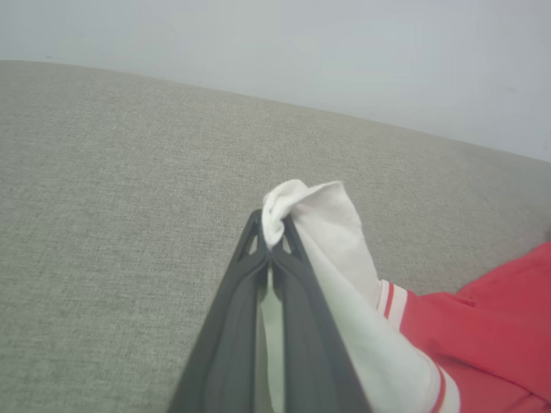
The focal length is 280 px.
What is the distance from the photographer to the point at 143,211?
201mm

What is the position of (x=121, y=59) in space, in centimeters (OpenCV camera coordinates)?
(-28.4, -27.1, 50.4)

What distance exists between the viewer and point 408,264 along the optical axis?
0.218m

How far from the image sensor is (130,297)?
0.160m

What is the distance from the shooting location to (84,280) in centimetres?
16.1

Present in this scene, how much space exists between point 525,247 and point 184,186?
0.325 metres

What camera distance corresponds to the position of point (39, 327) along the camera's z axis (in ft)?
0.461

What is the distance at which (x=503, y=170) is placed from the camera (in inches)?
15.06

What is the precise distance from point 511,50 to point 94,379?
0.765 metres

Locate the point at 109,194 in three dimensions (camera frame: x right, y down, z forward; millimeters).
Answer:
(-121, -9, 205)

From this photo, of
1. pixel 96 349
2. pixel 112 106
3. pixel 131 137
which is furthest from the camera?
pixel 112 106

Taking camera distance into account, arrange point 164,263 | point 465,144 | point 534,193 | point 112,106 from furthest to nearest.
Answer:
1. point 465,144
2. point 534,193
3. point 112,106
4. point 164,263

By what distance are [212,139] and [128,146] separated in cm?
7.5

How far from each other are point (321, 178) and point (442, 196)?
0.453ft

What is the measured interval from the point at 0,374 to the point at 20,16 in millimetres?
603

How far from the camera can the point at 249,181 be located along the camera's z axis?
0.805ft

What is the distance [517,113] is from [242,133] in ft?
2.205

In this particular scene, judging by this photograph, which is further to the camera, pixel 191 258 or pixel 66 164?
pixel 66 164

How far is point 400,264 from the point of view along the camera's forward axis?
21.7cm

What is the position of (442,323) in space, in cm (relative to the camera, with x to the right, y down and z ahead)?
(10.9, 7.6, 18.2)

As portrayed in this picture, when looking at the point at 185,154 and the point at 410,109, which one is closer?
the point at 185,154

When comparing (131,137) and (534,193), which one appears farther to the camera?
(534,193)

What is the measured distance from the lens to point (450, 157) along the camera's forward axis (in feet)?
1.234
